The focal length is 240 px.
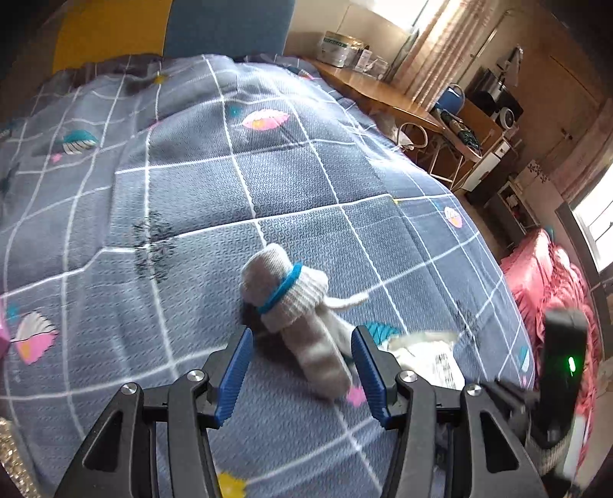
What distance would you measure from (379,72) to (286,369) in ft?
4.407

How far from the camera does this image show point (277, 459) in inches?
5.09

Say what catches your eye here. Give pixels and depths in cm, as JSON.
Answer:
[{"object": "bundled grey knit glove", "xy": [291, 302], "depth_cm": 15.3}, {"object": "pack", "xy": [433, 356], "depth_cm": 17.6}, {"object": "wooden desk", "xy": [367, 88], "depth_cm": 64.2}, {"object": "grey quilt", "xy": [268, 184], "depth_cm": 24.9}]

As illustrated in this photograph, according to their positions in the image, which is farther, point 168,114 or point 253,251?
point 168,114

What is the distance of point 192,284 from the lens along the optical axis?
177 millimetres

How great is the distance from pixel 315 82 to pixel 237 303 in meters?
0.724

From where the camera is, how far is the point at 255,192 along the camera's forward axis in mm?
237

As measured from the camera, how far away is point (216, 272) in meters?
0.188

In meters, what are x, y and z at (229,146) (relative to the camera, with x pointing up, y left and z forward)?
(0.151, 0.089, 0.257)

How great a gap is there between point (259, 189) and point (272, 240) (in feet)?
0.212

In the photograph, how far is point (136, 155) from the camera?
20.1 cm

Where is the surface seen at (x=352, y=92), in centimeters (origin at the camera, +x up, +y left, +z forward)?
(54.7, -16.1, 57.6)

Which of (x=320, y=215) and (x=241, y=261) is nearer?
(x=241, y=261)

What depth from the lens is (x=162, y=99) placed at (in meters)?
0.268

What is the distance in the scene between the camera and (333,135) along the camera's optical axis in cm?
31.4

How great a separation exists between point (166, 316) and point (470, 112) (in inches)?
82.75

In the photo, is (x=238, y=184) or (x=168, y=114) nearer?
(x=238, y=184)

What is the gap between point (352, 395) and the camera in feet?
0.563
